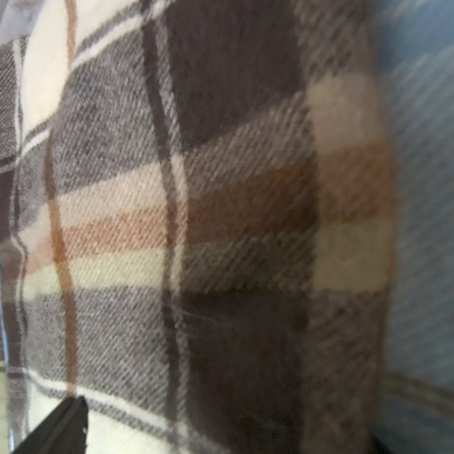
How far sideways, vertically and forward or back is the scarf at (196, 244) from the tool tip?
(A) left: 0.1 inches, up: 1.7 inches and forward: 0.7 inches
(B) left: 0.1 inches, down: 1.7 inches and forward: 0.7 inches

A

